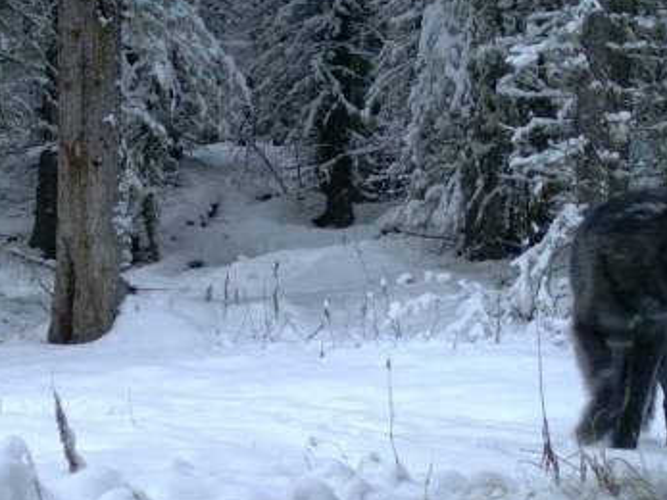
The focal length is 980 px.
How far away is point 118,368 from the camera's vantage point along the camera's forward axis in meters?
7.64

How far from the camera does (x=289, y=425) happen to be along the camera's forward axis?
4901 millimetres

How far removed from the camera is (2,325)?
1115 centimetres

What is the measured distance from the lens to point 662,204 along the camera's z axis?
5.17m

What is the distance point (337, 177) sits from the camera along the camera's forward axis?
22.5 metres

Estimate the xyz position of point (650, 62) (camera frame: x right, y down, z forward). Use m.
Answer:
(3.70, -2.20, 11.22)

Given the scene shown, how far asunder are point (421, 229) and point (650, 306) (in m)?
12.0

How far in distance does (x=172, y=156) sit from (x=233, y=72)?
4.58 metres

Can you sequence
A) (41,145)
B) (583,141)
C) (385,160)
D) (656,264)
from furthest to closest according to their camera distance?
(385,160)
(41,145)
(583,141)
(656,264)

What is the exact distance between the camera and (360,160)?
22650mm

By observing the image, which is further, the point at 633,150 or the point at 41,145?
the point at 41,145

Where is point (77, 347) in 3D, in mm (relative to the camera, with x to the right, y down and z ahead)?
(-2353, 907, 9351)

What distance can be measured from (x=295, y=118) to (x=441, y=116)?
788 centimetres

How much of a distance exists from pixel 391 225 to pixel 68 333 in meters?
9.14

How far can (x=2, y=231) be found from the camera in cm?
2189

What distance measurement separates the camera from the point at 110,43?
988cm

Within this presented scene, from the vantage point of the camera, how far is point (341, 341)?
9.60 metres

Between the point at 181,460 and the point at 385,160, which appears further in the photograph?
the point at 385,160

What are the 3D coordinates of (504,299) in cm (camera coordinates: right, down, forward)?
(189, 54, 1070)

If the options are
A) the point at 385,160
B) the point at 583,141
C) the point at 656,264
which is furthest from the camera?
the point at 385,160

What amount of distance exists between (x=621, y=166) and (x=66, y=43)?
18.4 feet

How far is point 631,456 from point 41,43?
12123 millimetres

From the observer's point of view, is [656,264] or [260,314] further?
[260,314]
